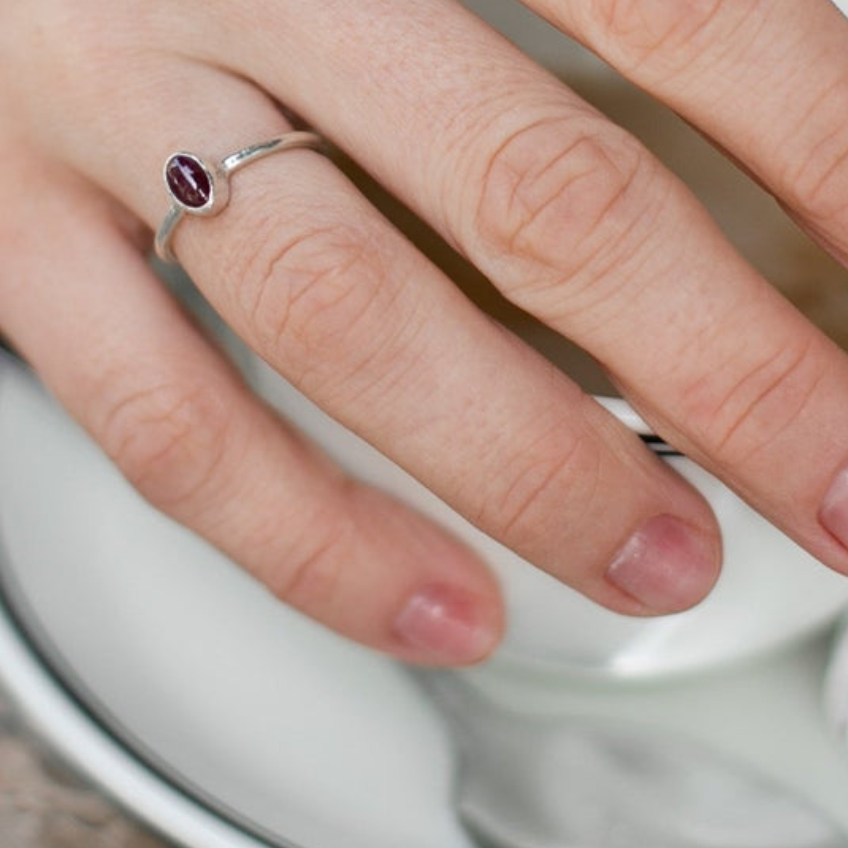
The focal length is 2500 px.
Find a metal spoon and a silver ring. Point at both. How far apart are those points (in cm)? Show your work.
Metal spoon: at (512, 763), depth ≈ 24.3 cm
Silver ring: at (214, 179), depth ≈ 24.0 cm
Offset across the image ≈ 6.4 cm
Depth offset = 24.3 − 24.0 = 0.3 cm
Straight-line distance = √(offset across the image² + depth offset²) = √(6.4² + 0.3²) = 6.4 cm
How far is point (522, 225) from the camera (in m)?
0.23
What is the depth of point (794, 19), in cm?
23.3
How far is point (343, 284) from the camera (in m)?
0.23
